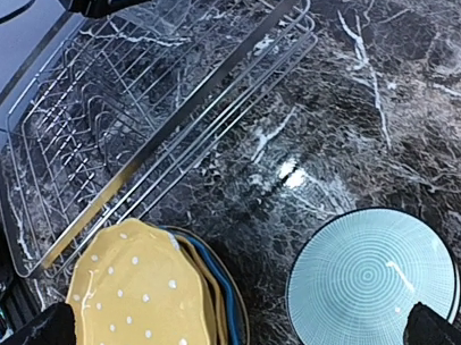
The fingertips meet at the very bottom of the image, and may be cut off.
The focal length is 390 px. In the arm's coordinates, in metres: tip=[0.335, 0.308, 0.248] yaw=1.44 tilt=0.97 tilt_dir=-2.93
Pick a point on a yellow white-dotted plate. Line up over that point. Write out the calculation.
Yellow white-dotted plate: pixel (137, 294)
Spot straight below the gripper: (361, 311)
Error right in the picture ≈ -0.190 m
Error up in the picture ≈ 0.016 m
Picture right, in the arm's axes = (cos(yaw), sin(yaw)) = (cos(1.44), sin(1.44)) = (0.130, 0.991)
Picture up, in the arm's axes = (-sin(yaw), cos(yaw)) = (-0.991, 0.130)
Move = error right × picture right + error up × picture up = -0.190 × (0.130, 0.991) + 0.016 × (-0.991, 0.130) = (-0.041, -0.186) m
New position = tip + move = (0.335, 0.308) + (-0.041, -0.186) = (0.294, 0.122) m
Distance to move = √((-0.041)² + (-0.186)²) = 0.190 m
Lined up already (within 0.02 m)? 0.190 ≥ 0.02, so no
